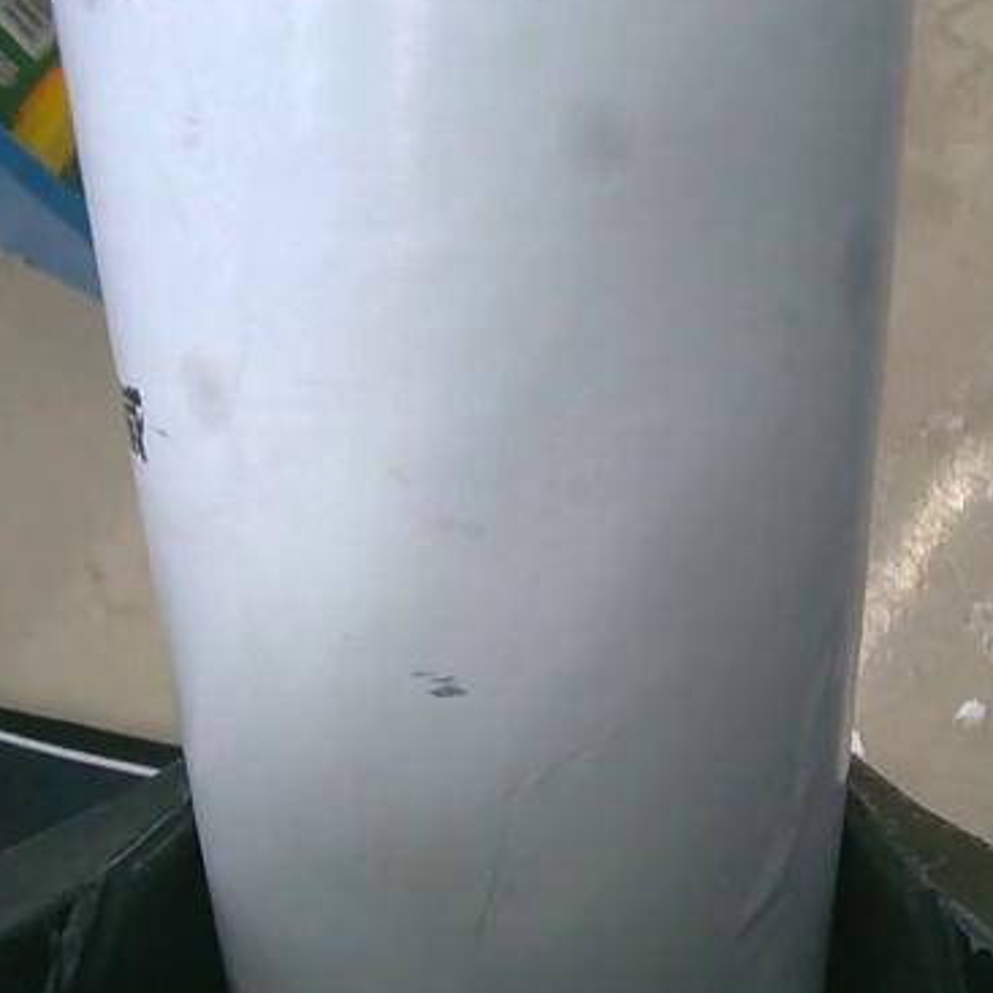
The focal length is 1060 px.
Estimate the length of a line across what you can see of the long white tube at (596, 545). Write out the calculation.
Physical span ≈ 5.5 cm
Edges: (153, 545), (864, 545)
Span in pixels = 864 - 153 = 711 px
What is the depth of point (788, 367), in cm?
7.2
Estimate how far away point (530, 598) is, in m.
0.071
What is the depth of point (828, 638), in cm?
8.4
